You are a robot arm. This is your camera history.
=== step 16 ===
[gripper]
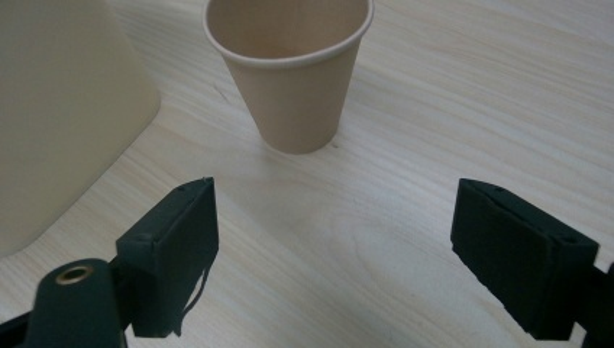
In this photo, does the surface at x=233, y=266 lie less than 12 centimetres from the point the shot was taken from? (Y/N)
N
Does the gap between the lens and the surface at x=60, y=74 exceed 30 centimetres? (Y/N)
N
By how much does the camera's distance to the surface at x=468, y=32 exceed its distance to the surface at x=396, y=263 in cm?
7.9 centimetres
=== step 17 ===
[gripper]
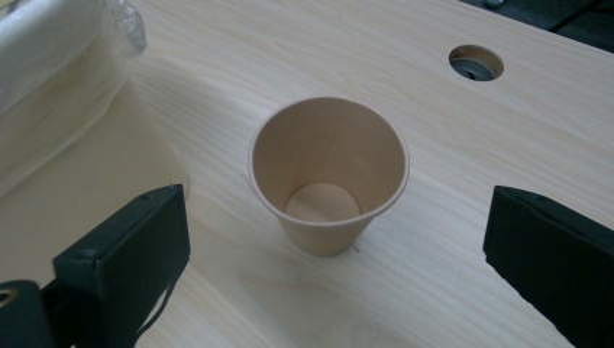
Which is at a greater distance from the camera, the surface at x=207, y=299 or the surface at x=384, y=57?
the surface at x=384, y=57
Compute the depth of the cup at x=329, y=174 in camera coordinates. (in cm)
22.2 centimetres
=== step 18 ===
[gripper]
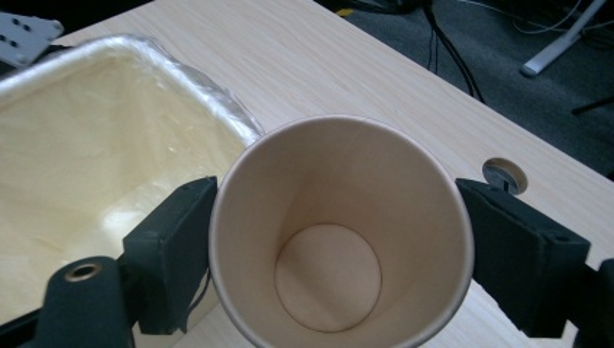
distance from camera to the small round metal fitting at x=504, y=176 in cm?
36.4 centimetres
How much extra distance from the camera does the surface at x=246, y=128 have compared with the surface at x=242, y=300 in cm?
10.3 centimetres
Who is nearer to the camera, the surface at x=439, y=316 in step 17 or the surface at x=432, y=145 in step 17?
the surface at x=439, y=316 in step 17
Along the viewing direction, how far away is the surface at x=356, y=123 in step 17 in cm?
17.6 centimetres
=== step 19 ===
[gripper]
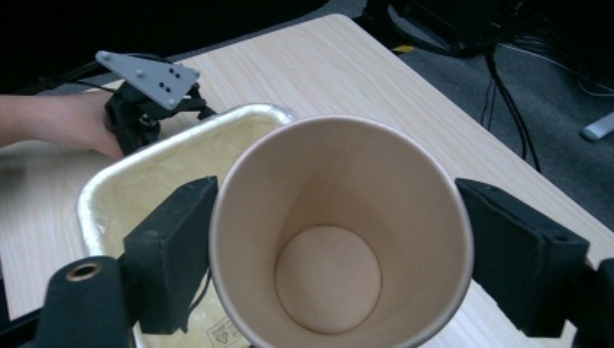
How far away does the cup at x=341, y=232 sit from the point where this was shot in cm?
16.0 centimetres
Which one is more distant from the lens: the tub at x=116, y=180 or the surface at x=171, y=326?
the tub at x=116, y=180
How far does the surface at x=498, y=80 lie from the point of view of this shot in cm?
150.5 centimetres
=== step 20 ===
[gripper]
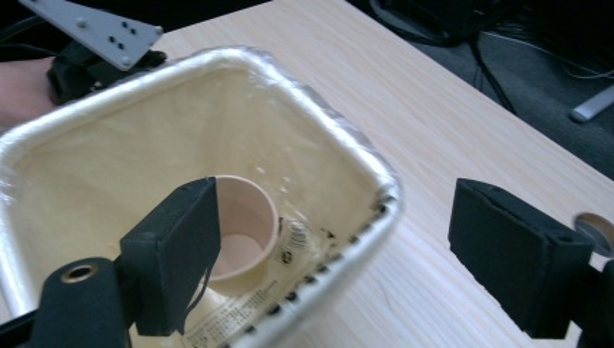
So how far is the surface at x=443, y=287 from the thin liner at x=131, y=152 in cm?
27.1 centimetres
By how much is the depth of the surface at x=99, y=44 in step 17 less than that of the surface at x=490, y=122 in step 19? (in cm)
125.4 centimetres
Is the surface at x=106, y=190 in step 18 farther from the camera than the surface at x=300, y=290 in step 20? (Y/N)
Y
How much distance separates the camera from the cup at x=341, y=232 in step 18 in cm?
15.8 centimetres
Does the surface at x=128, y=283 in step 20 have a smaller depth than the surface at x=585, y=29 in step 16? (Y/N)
Y
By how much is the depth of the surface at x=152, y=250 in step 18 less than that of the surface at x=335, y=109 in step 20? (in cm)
33.3 centimetres
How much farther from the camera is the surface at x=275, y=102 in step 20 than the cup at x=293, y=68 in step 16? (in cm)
7.4 centimetres
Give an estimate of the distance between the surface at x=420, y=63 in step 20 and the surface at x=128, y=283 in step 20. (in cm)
48.5 centimetres
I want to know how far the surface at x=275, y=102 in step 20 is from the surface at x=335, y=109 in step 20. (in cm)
20.9 centimetres
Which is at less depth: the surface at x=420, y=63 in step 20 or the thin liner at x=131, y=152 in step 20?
the thin liner at x=131, y=152 in step 20
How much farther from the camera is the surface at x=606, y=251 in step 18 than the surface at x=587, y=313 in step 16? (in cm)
24.7 centimetres
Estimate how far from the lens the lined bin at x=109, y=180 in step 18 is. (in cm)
28.2 centimetres
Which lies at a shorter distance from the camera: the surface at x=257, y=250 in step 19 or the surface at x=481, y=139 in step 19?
the surface at x=257, y=250 in step 19
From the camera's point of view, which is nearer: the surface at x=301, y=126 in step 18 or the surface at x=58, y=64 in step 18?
the surface at x=301, y=126 in step 18
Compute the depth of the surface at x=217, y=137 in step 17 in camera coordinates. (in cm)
25.5 centimetres
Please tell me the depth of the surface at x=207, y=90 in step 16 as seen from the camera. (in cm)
22.5 centimetres
